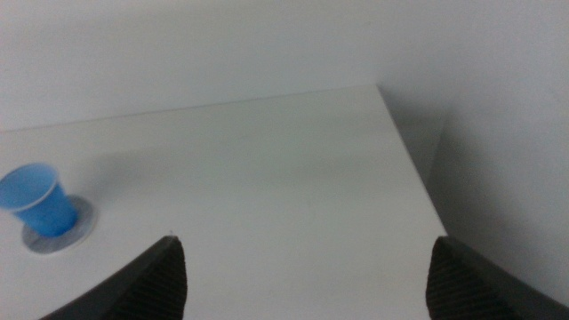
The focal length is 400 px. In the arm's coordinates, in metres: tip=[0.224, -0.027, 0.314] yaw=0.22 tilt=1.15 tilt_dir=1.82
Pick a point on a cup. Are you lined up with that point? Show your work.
Cup: at (37, 200)
Spot straight below the gripper: below the picture
Offset right in the picture ≈ -0.304 m
Offset up in the picture ≈ 0.233 m
Picture right, in the arm's axes = (cos(yaw), sin(yaw)) = (cos(0.22), sin(0.22)) = (0.976, 0.218)
Picture up, in the arm's axes = (-sin(yaw), cos(yaw)) = (-0.218, 0.976)
Move = offset right × picture right + offset up × picture up = -0.304 × (0.976, 0.218) + 0.233 × (-0.218, 0.976) = (-0.347, 0.161) m
Goal = tip + move = (0.224, -0.027) + (-0.347, 0.161) = (-0.123, 0.134) m
Length of the move = √((-0.347)² + 0.161²) = 0.383 m
Lined up (within 0.02 m)? 0.383 ≥ 0.02, so no
